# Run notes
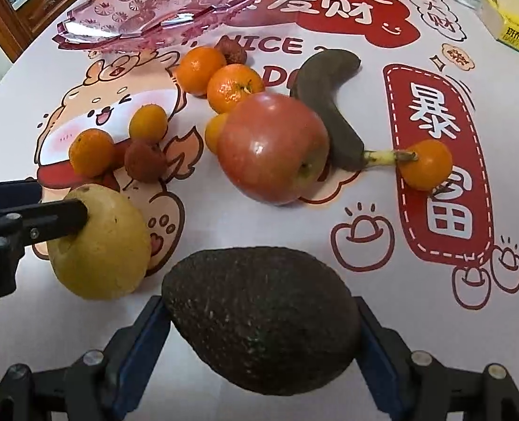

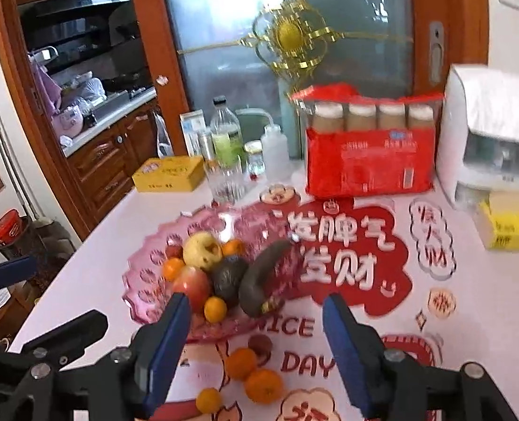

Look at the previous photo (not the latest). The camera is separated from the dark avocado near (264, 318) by 8.1 centimeters.
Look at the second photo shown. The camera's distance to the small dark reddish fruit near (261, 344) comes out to 35.5 centimeters.
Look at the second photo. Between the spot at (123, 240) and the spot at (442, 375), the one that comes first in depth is the spot at (442, 375).
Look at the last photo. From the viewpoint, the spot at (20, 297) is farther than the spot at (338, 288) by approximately 63.3 centimeters.
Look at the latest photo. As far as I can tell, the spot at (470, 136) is 41.6 centimeters from the camera.
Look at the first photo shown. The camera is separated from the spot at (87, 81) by 27.5 centimeters.
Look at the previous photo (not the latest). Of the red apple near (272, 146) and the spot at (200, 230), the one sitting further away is the spot at (200, 230).
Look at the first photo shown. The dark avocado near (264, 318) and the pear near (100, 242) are 9.9 centimeters apart.
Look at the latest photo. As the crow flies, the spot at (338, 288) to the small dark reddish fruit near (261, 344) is 15.0 centimeters.
